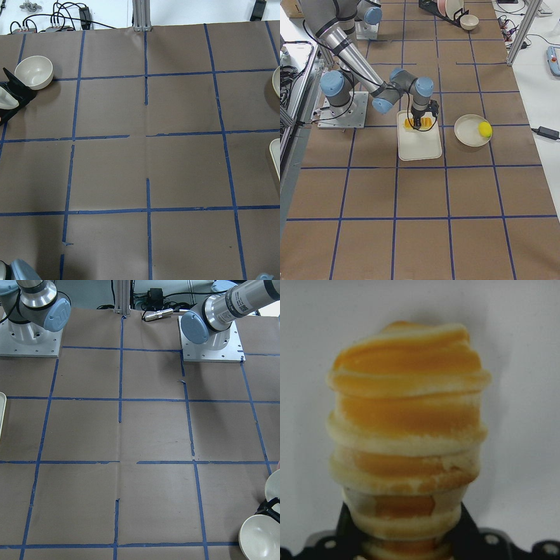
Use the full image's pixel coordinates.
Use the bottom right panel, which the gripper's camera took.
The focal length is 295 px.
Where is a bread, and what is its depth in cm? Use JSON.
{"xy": [407, 439], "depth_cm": 10.1}
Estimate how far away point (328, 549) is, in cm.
10.8
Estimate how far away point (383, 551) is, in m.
0.112
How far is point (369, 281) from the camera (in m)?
0.127
